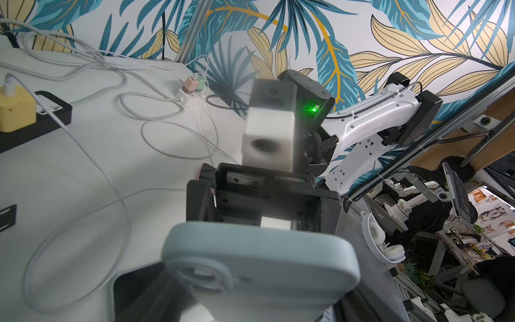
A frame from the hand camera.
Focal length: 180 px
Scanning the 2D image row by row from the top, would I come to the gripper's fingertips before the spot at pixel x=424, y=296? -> Yes.
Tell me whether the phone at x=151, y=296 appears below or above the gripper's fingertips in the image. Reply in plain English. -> The phone at x=151, y=296 appears below the gripper's fingertips in the image.
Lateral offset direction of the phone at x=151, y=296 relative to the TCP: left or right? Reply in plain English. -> In this image, the phone at x=151, y=296 sits on the gripper's left.
